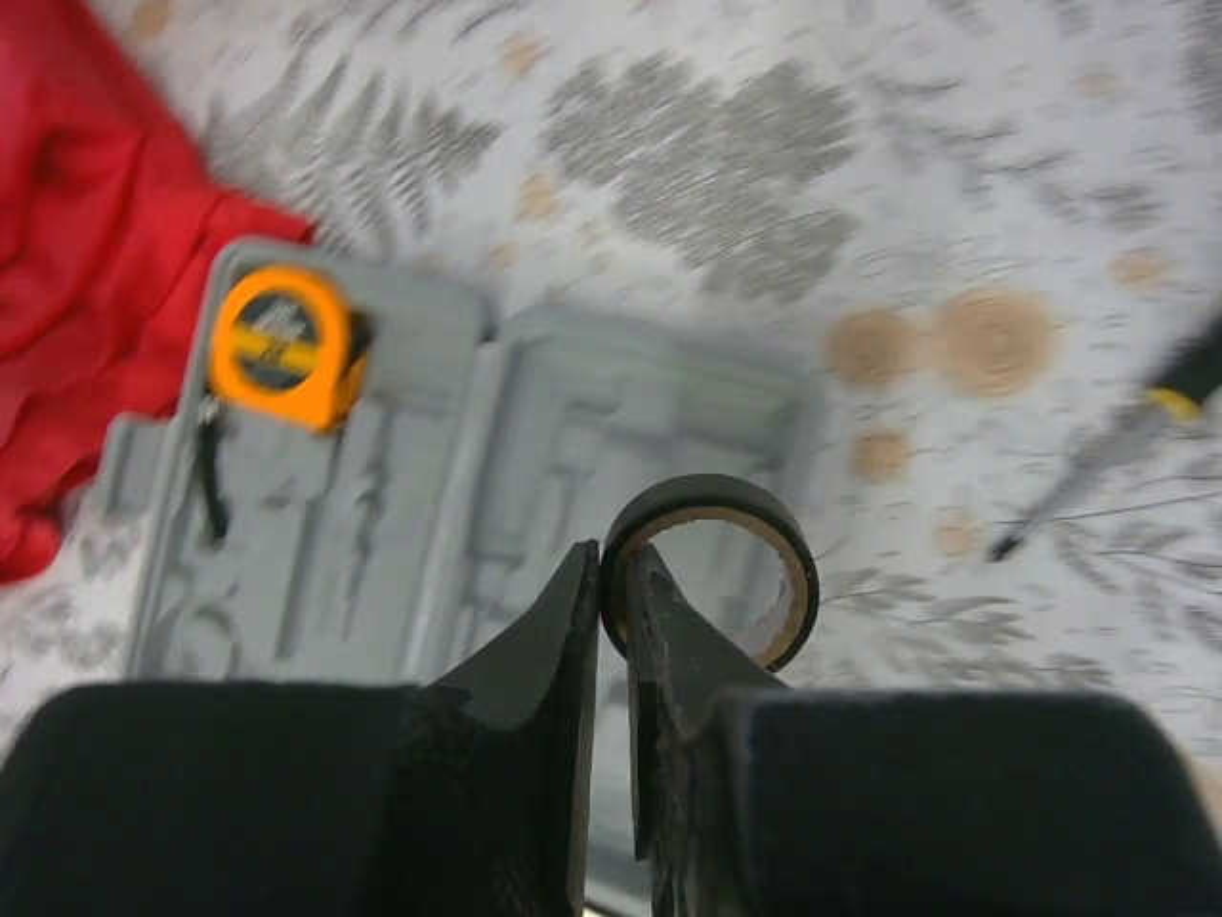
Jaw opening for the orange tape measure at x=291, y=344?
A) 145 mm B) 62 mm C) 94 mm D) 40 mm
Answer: B
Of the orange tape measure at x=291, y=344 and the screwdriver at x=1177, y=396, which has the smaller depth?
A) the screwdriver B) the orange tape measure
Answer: A
